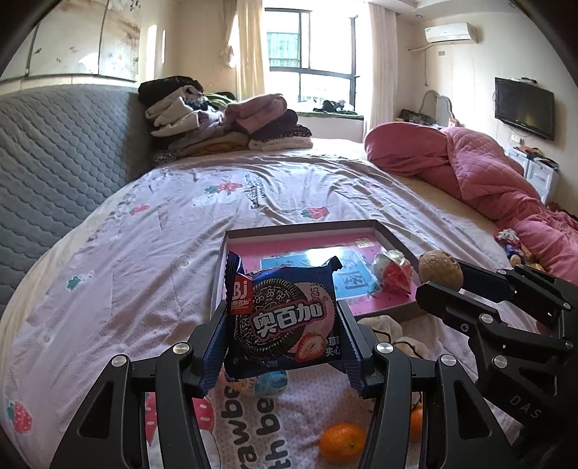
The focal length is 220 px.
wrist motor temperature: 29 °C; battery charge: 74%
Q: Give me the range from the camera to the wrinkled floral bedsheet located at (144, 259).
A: About 35.8 cm.
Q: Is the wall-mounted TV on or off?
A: The TV's screen is dark, so it looks off.
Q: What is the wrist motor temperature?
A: 29 °C
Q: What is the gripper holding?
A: It is holding a dark, shiny snack packet with large white characters on it.
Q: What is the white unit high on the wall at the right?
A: It is an air conditioner.
